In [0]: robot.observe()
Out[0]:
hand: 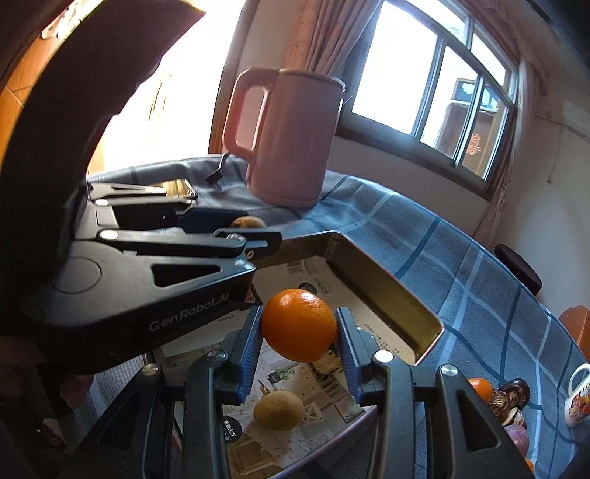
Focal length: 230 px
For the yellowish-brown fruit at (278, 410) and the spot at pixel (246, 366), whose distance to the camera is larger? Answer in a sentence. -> That would be the yellowish-brown fruit at (278, 410).
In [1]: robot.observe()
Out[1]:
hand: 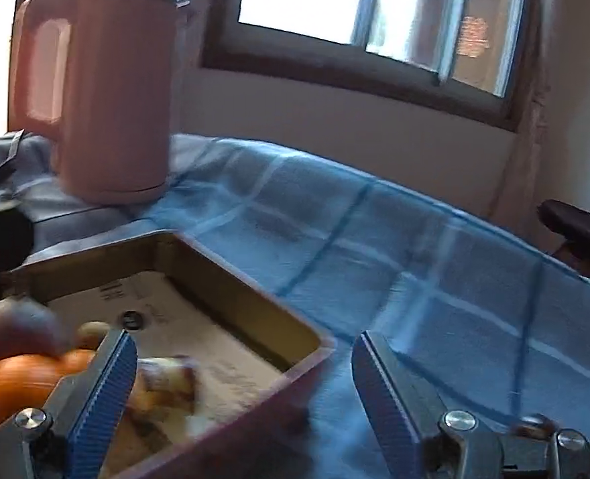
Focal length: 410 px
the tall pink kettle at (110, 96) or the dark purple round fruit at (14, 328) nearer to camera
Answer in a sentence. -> I'd say the dark purple round fruit.
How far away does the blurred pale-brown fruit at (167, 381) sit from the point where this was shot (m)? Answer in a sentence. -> The camera is 0.176 m from the blurred pale-brown fruit at (167, 381).
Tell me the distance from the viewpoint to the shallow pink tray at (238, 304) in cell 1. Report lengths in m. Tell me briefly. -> Somewhere near 0.258 m.
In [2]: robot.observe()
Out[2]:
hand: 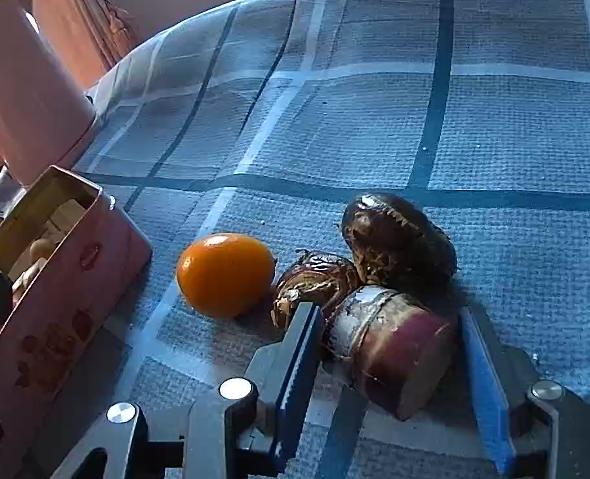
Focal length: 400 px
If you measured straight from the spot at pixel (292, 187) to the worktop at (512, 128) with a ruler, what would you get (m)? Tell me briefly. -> 0.120 m or so.
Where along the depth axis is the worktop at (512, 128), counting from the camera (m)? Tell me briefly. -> 0.173 m, roughly.
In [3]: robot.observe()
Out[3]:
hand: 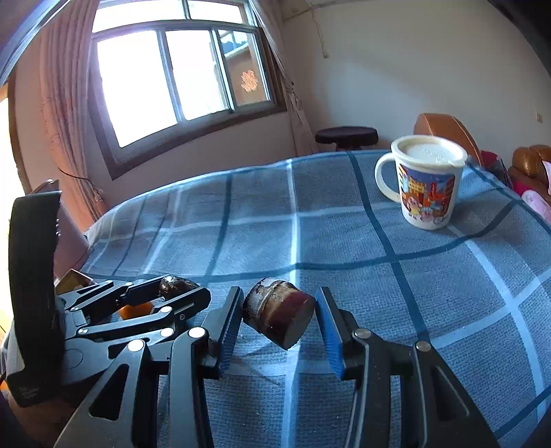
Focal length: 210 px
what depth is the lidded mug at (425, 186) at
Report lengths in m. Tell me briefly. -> Roughly 0.180 m from the viewpoint.
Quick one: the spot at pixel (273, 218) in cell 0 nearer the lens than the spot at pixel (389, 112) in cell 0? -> Yes
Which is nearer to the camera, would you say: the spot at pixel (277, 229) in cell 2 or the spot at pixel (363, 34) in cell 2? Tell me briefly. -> The spot at pixel (277, 229) in cell 2, it seems.
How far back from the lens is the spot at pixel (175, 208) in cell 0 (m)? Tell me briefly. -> Close to 0.123 m.
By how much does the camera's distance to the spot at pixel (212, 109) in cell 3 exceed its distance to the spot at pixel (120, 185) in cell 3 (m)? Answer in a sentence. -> That's about 0.496 m.
